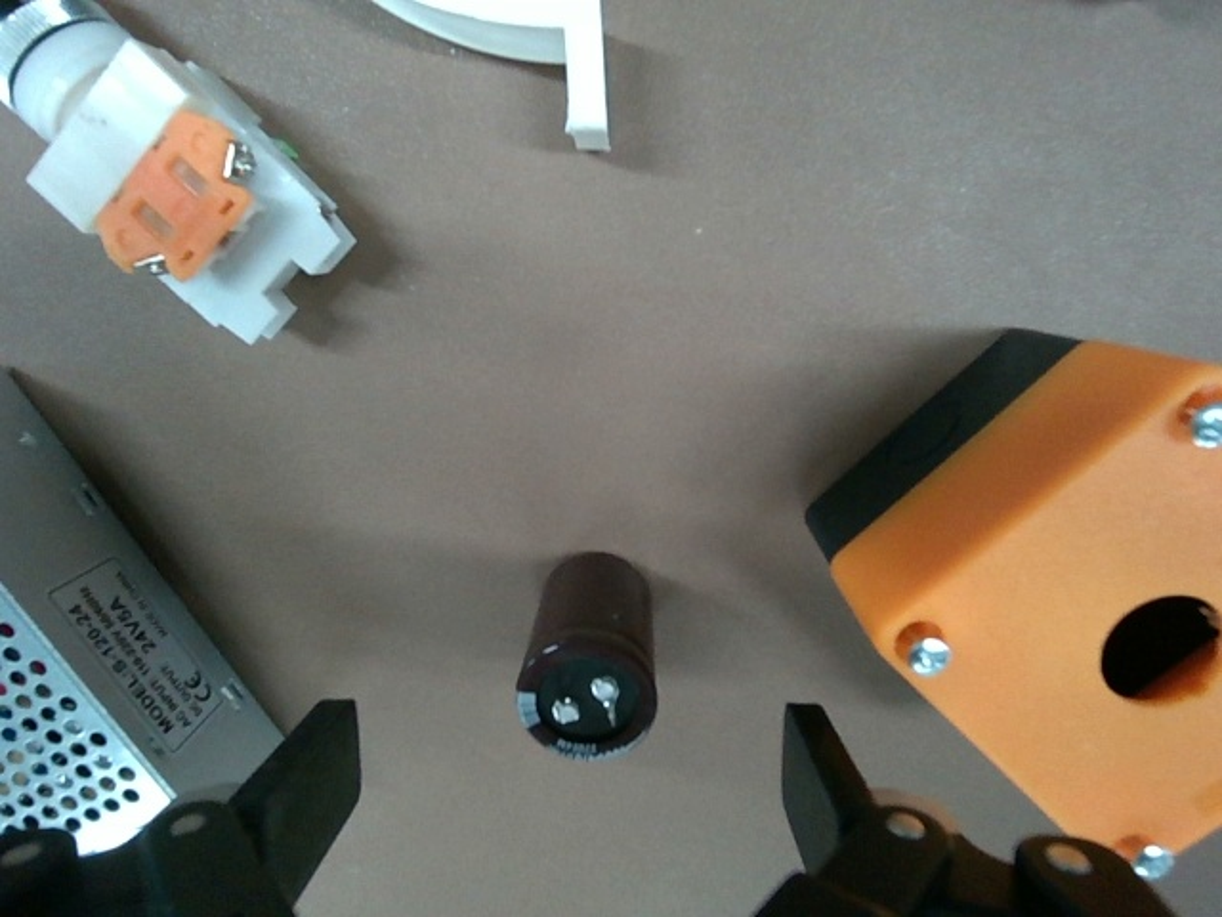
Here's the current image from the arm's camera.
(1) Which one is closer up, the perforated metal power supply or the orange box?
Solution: The orange box.
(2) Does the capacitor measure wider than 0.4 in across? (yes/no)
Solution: Yes.
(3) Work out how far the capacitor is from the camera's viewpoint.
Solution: 5.9 in.
